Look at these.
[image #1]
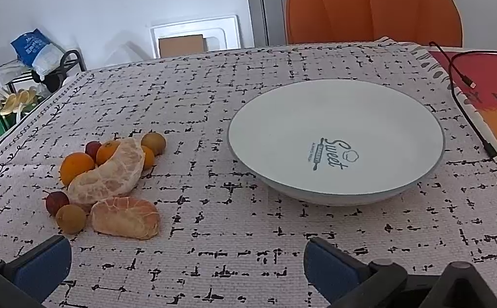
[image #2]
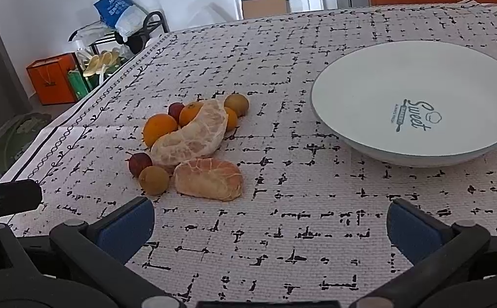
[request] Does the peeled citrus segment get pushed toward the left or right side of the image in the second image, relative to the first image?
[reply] right
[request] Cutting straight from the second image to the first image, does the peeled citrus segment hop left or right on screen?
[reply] left
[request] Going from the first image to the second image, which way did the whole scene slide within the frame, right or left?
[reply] right
